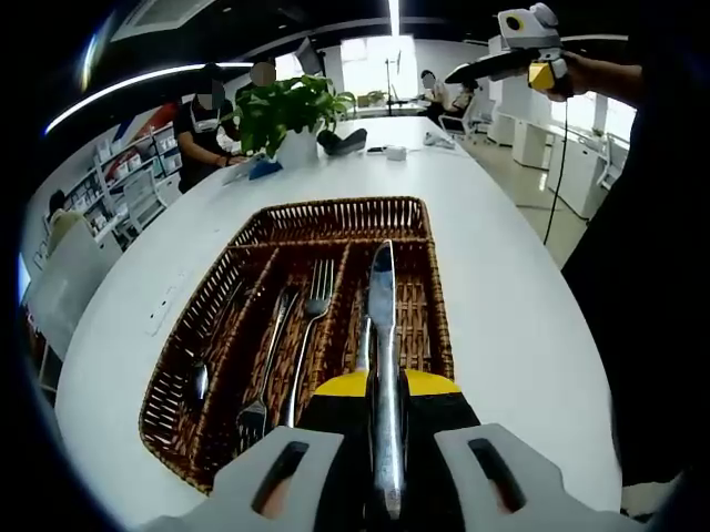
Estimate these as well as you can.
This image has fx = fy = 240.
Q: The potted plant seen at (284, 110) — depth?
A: About 18.6 in from the camera.
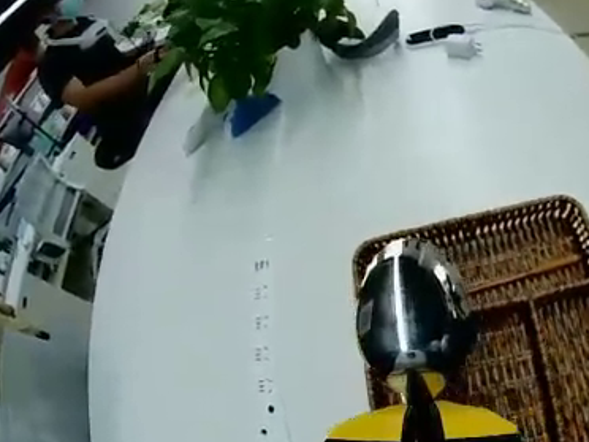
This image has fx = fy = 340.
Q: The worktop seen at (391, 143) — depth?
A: About 18.5 in from the camera.
